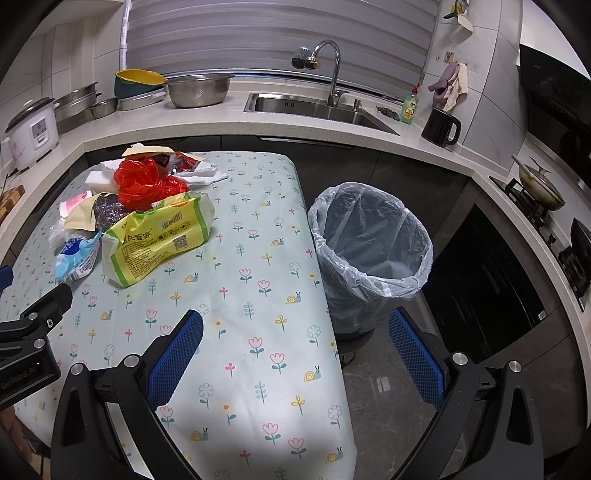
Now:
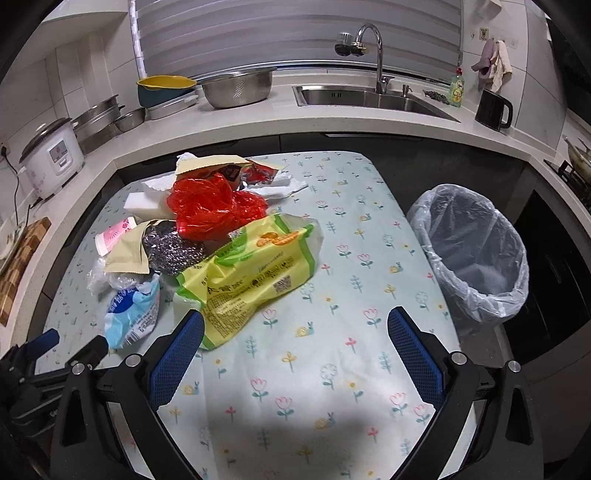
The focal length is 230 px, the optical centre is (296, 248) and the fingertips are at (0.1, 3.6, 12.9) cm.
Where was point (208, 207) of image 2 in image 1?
[140, 182]
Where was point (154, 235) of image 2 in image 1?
[103, 205]
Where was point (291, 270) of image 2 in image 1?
[188, 232]
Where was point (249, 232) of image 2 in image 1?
[166, 203]
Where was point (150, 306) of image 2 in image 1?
[90, 252]
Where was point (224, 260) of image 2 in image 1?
[139, 215]
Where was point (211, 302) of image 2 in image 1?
[129, 247]
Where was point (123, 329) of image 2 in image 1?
[68, 267]
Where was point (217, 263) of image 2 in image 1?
[134, 216]
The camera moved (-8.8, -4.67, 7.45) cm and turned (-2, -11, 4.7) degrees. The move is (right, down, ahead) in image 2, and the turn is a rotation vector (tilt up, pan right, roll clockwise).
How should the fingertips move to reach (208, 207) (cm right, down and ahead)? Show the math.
In image 1: (140, 182)
Lens distortion: too large to triangulate
Depth by eye ≈ 24.1 cm
Right of the camera ≈ -9.9 cm
Down from the camera ≈ -4.6 cm
Offset = (right, down, depth) - fingertips = (-9.9, -4.6, 24.1) - (0.1, 3.6, 12.9) = (-10.0, -8.2, 11.2) cm
If I closed now, would that point be between the fingertips? no
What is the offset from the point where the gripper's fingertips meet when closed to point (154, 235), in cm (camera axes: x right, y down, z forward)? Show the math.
In image 1: (103, 205)
Lens distortion: too large to triangulate
Depth by eye ≈ 26.8 cm
Right of the camera ≈ -19.3 cm
Down from the camera ≈ -1.7 cm
Offset = (right, down, depth) - fingertips = (-19.3, -1.7, 26.8) - (0.1, 3.6, 12.9) = (-19.4, -5.3, 13.9) cm
If I closed now, would that point be between the fingertips? no
